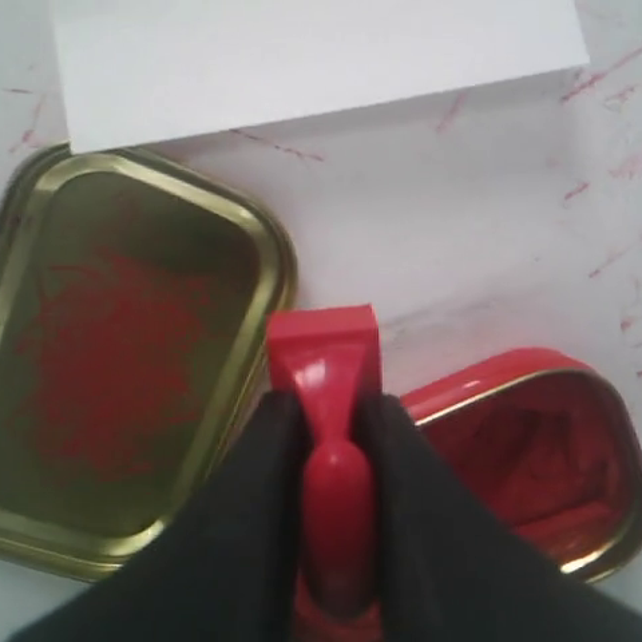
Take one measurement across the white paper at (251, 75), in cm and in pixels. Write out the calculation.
Actual size ≈ 13.7 cm
Edges: (62, 75), (526, 75)
Size in the image = 526 - 62 = 464 px
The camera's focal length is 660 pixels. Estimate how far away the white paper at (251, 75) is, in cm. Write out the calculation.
Depth = focal length * actual size / size in the image = 660 * 13.7 / 464 = 19.5 cm
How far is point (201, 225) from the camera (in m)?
0.200
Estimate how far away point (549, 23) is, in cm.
20.1
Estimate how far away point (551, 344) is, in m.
0.226
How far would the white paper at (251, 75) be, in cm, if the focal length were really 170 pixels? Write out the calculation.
Depth = focal length * actual size / size in the image = 170 * 13.7 / 464 = 5.0 cm
